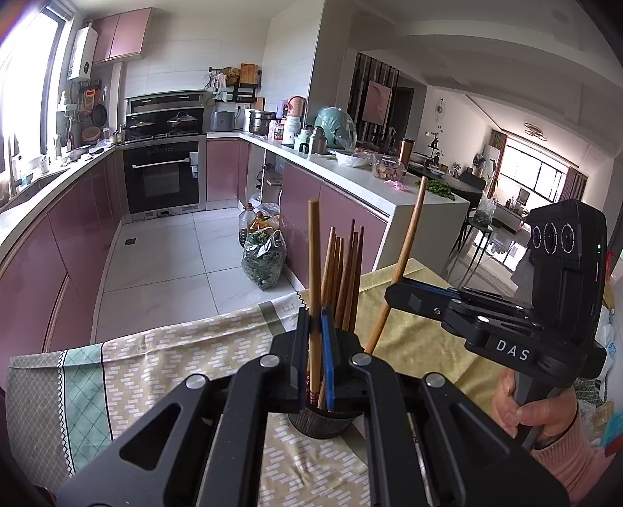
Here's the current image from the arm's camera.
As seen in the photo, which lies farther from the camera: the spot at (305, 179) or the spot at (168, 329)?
The spot at (305, 179)
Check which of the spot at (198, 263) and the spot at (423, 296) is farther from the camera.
The spot at (198, 263)
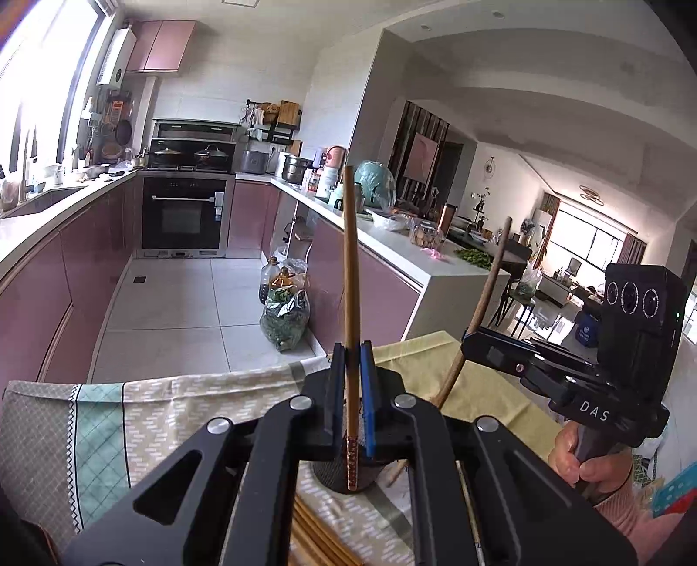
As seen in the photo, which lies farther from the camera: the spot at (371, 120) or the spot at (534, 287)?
The spot at (534, 287)
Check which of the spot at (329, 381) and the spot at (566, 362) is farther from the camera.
The spot at (566, 362)
